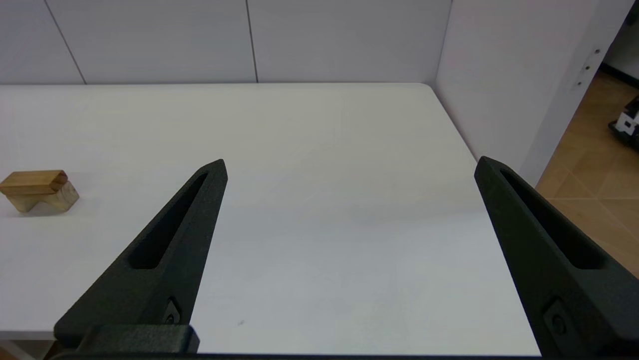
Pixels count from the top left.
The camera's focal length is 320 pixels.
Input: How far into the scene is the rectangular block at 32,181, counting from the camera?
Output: It's roughly 14.1 in from the lens.
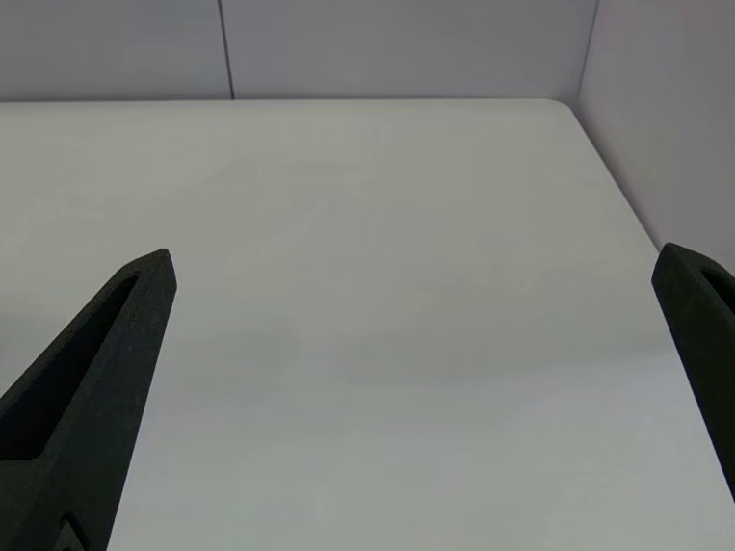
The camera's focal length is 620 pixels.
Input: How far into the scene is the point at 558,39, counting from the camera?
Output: It's roughly 25.2 in from the lens.
